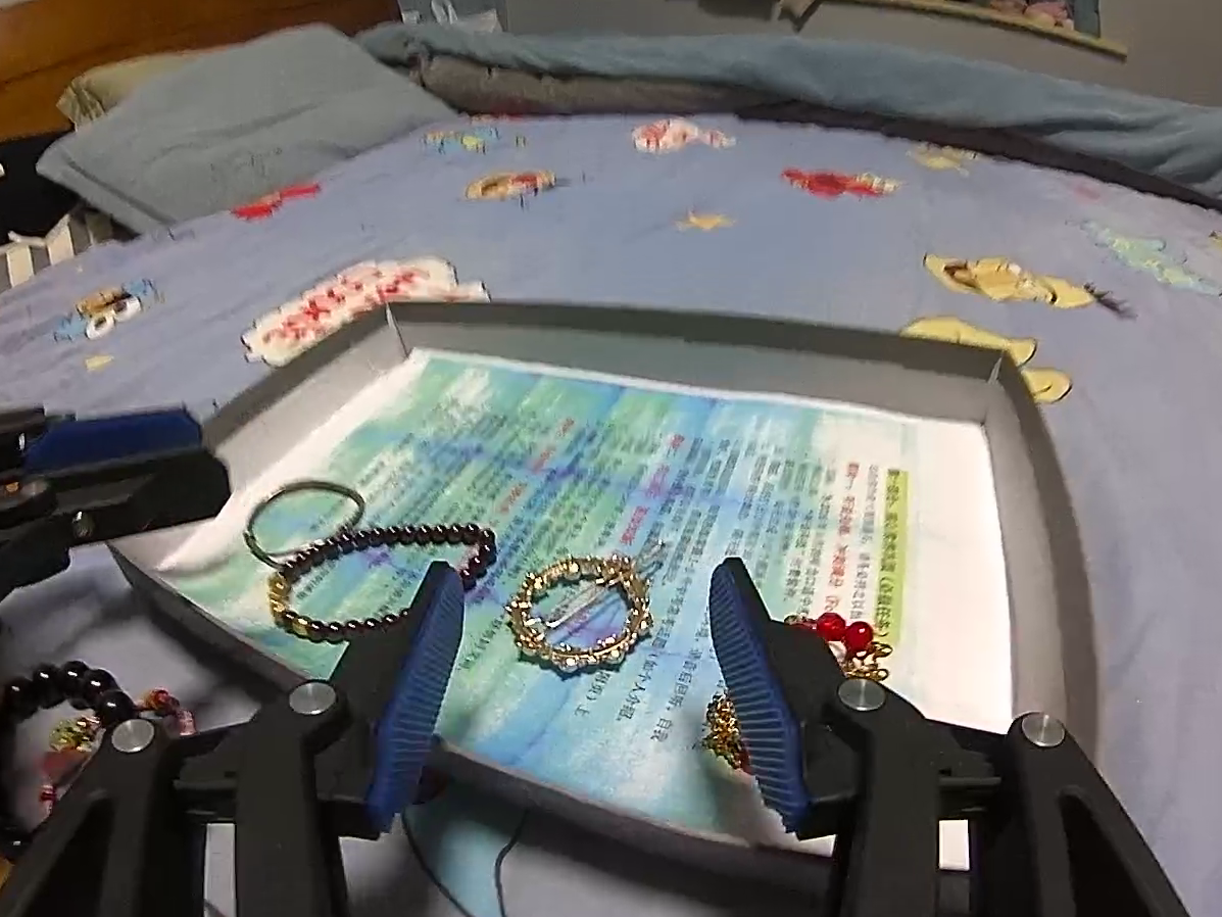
(1) In this photo, would you say the round gold hair clip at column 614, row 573 is down or up from the wooden headboard at column 228, row 1?
Solution: down
(2) Which side of the image would the wooden headboard at column 228, row 1 move toward on its way to the round gold hair clip, the left or the right?
Solution: right
(3) Okay, so there's the round gold hair clip. Is the wooden headboard at column 228, row 1 closer to the camera than that, or farther?
Solution: farther
(4) Is a gripper opening of 10 centimeters wide enough to fit around the round gold hair clip?
Solution: Yes
